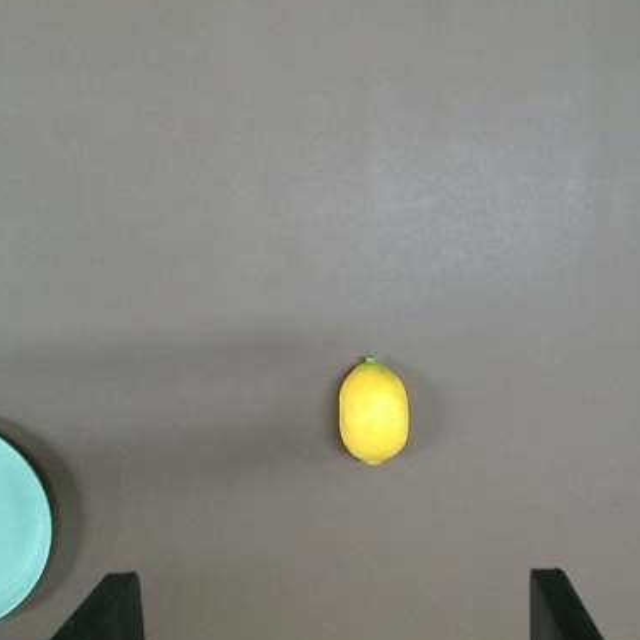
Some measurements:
To fit around the lemon, the fingers should spread 2 in.
The longest visible dimension of the lemon is 4 in.
